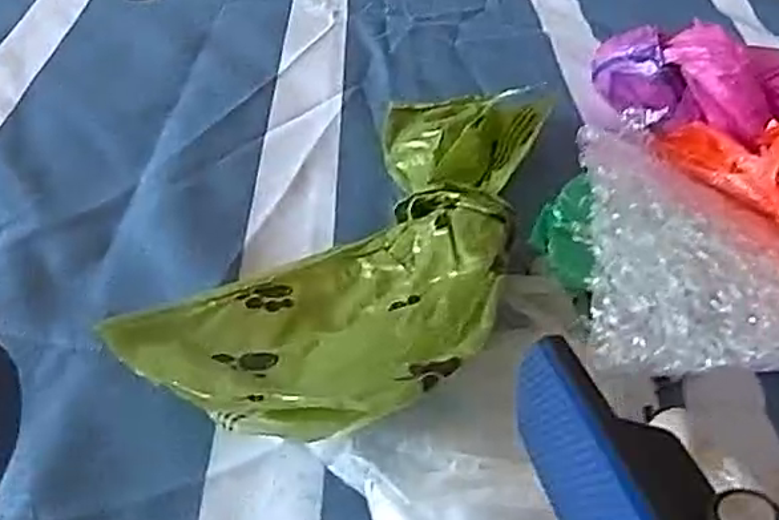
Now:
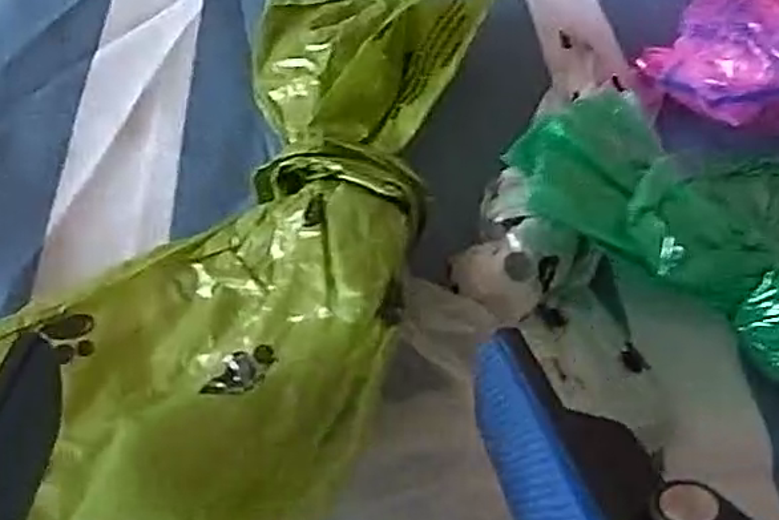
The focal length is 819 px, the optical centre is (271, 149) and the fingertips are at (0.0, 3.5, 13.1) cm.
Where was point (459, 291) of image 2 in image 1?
[539, 275]
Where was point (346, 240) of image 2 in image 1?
[466, 233]
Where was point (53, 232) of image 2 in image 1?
[249, 242]
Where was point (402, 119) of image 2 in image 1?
[494, 178]
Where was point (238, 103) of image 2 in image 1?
[374, 171]
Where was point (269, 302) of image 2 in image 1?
[414, 274]
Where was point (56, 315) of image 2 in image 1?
[264, 284]
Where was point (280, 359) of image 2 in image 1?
[427, 298]
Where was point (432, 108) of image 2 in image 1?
[515, 171]
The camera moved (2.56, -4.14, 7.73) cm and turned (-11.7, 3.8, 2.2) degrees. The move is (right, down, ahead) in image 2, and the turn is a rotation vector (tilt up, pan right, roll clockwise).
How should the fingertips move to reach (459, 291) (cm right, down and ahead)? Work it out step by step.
In image 1: (539, 275)
Lens distortion: small
Corrected for the turn = (539, 275) rotated by (11.7, -3.8, -2.2) degrees = (479, 97)
Parallax in y = 97 - 291 = -194 px
Pixels from centre = 97 - 149 = -52 px
Depth = (focal length × move down - pixels from centre × move ahead) / parallax = (819 × (-4.14) - (-52) × 7.73) / (-194) = (-3390.66 - (-401.96)) / (-194) = -2988.7 / (-194) = 15.4 cm
Right of the camera = (x - centre x) × depth / focal length = (459 - 271) × 15.4 / 819 = 3.5 cm
Down from the camera = (y - centre y) × depth / focal length = (291 - 149) × 15.4 / 819 = 2.7 cm
From the fingertips = (right, down, depth) - fingertips = (3.5, 2.7, 15.4) - (0.0, 3.5, 13.1) = (3.5, -0.8, 2.3) cm
Between the fingers? no
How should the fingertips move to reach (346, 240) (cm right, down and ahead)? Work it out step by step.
In image 1: (466, 233)
Lens distortion: small
Corrected for the turn = (466, 233) rotated by (11.7, -3.8, -2.2) degrees = (409, 59)
Parallax in y = 59 - 240 = -181 px
Pixels from centre = 59 - 149 = -90 px
Depth = (focal length × move down - pixels from centre × move ahead) / parallax = (819 × (-4.14) - (-90) × 7.73) / (-181) = (-3390.66 - (-695.7)) / (-181) = -2694.96 / (-181) = 14.9 cm
Right of the camera = (x - centre x) × depth / focal length = (346 - 271) × 14.9 / 819 = 1.4 cm
Down from the camera = (y - centre y) × depth / focal length = (240 - 149) × 14.9 / 819 = 1.7 cm
From the fingertips = (right, down, depth) - fingertips = (1.4, 1.7, 14.9) - (0.0, 3.5, 13.1) = (1.4, -1.8, 1.8) cm
Between the fingers? no
